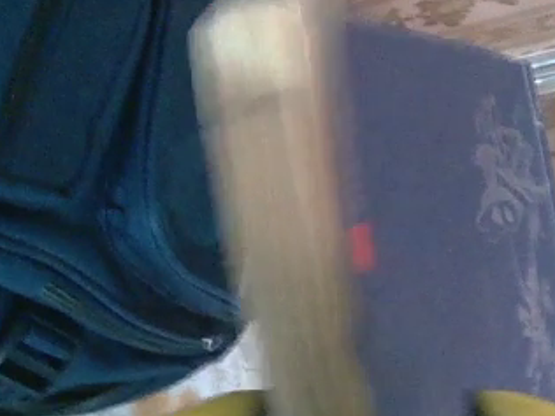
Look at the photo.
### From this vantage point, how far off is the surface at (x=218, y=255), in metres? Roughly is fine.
0.32 metres.

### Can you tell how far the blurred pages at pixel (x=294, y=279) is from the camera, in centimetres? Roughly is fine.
9 centimetres.

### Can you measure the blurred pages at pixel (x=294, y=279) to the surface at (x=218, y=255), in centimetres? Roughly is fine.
24 centimetres.

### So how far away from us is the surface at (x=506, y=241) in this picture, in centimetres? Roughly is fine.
15 centimetres.

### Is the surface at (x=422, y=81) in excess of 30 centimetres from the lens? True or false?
False.

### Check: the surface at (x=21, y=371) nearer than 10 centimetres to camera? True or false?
False.

